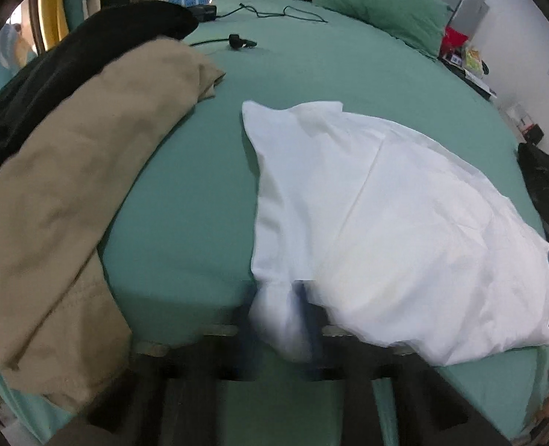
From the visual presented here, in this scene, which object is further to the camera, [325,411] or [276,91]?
[276,91]

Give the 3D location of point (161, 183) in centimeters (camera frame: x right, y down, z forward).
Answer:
(-7.4, -2.6, 13.6)

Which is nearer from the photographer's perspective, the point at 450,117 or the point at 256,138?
the point at 256,138

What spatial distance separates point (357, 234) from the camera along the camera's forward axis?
0.133 metres

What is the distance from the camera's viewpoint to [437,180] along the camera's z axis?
0.532 feet

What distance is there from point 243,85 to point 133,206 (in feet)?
0.527

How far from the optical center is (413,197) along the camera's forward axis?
0.152m

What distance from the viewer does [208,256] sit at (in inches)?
4.73

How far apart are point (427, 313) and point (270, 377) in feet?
0.340

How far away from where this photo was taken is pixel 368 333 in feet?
0.356

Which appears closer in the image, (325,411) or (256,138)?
(325,411)

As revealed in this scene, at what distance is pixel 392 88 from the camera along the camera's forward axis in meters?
0.282

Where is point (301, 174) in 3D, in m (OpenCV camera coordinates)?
(0.018, -0.033, 0.151)

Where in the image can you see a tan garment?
(78, 178)

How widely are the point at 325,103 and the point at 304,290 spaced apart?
176 millimetres

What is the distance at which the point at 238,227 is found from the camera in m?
0.131

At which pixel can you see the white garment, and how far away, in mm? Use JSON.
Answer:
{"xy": [409, 223], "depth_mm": 140}

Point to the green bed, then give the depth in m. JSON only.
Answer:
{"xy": [192, 193], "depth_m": 0.136}

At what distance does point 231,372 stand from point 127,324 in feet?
0.239

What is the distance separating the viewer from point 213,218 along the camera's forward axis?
0.431 ft
